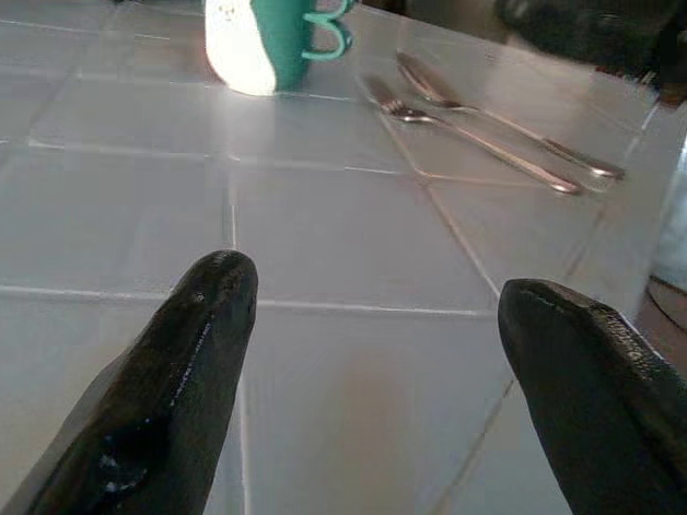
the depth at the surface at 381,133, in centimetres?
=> 29.1 centimetres
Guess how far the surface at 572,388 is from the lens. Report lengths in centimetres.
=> 7.3 centimetres
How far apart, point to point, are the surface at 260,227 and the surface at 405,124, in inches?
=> 6.1 inches
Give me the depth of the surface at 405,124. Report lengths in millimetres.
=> 308 millimetres
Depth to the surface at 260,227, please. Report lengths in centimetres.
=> 20.1 centimetres
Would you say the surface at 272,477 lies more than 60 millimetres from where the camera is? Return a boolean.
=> true
